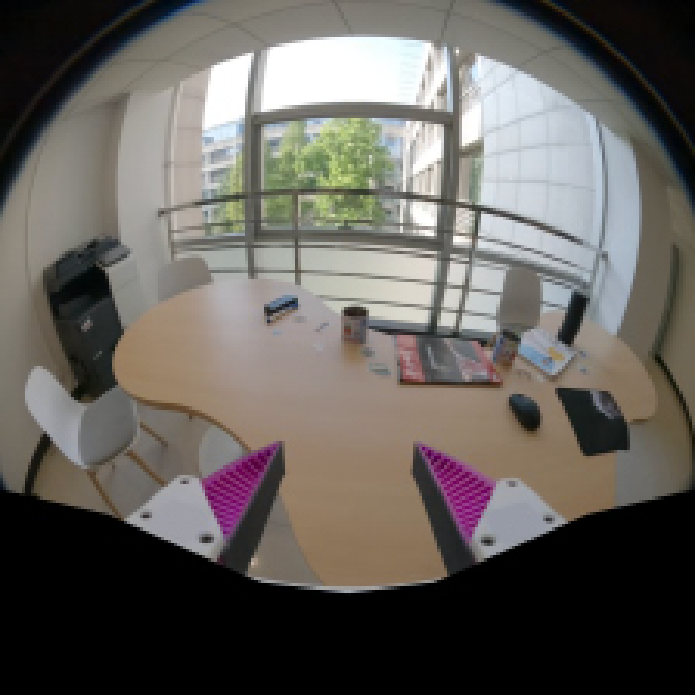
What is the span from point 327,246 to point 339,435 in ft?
5.62

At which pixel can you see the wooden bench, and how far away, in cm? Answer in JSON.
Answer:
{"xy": [280, 389], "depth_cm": 59.2}

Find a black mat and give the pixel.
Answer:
[594, 420]

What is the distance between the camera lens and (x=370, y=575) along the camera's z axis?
0.27 metres

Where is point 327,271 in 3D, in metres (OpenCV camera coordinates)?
(-0.155, -0.565, 1.990)

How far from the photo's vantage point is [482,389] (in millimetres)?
604

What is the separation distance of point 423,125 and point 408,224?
81.7 cm

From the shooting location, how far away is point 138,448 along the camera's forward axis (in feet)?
3.78

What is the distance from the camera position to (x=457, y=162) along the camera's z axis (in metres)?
1.46

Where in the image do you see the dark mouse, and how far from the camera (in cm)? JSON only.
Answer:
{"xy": [525, 408], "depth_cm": 50.0}

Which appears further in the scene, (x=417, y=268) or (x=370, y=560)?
(x=417, y=268)

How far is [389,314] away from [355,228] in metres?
0.75

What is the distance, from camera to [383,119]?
141.0 cm

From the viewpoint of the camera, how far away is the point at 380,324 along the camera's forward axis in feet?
7.15

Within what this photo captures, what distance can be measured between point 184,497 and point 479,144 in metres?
2.46

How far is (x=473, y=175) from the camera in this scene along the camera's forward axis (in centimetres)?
159.8

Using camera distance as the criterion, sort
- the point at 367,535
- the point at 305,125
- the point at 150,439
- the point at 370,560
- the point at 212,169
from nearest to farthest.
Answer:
the point at 370,560 → the point at 367,535 → the point at 150,439 → the point at 305,125 → the point at 212,169

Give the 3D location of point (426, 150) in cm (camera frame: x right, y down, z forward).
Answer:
(56.0, -139.7, 149.5)

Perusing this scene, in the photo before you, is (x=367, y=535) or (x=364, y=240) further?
(x=364, y=240)

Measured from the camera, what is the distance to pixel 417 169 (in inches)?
62.47
